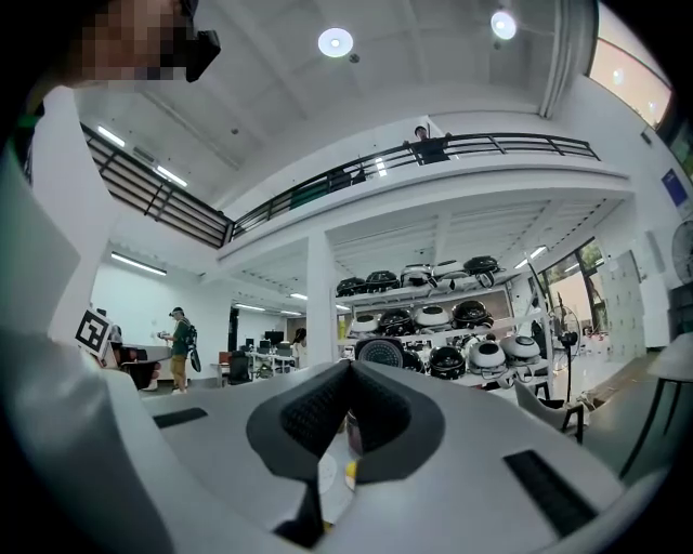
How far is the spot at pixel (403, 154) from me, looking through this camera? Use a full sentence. The depth of the spot at pixel (403, 154) is 2.02 meters.
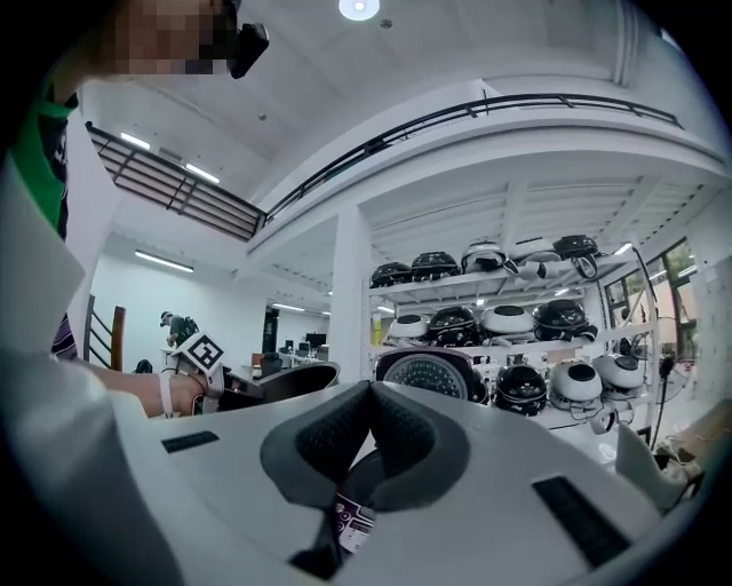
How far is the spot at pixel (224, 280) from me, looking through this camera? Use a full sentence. The depth of the spot at pixel (224, 280) is 3.35 meters.
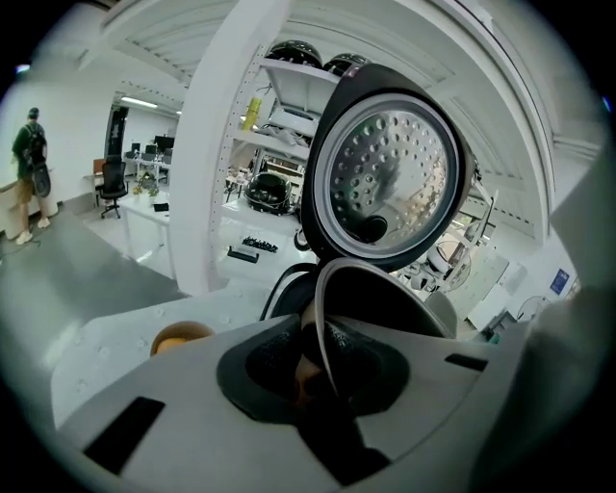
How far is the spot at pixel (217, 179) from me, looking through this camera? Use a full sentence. The depth of the spot at pixel (217, 179) is 0.68 meters.
